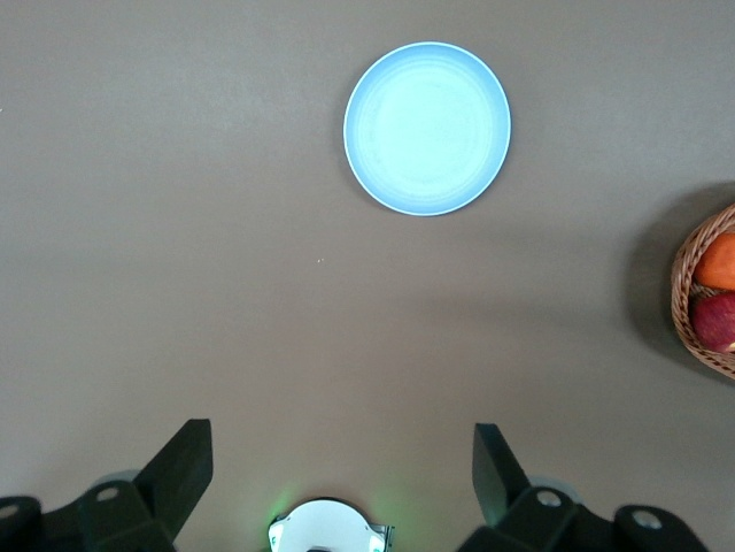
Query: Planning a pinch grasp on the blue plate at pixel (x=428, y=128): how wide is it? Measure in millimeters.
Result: 200
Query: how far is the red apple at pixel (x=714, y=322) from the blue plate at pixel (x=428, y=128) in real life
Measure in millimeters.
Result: 404
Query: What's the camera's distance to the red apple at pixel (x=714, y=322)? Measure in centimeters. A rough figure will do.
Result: 51
